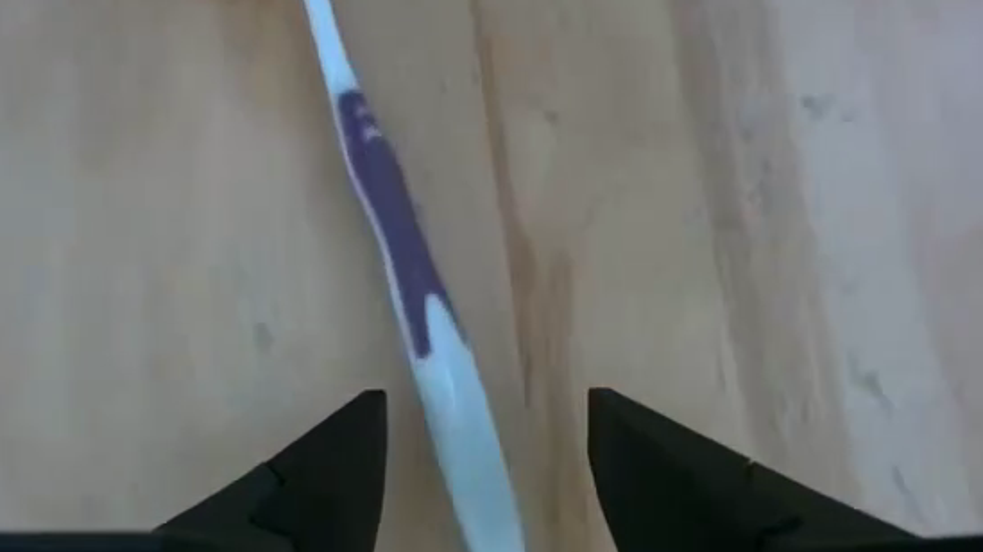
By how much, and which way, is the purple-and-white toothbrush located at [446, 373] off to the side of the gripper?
Looks like 0.7cm to the left.
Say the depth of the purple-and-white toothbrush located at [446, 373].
11.4cm, roughly.
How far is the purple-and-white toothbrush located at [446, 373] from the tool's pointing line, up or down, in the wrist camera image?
Move 0.4cm up.
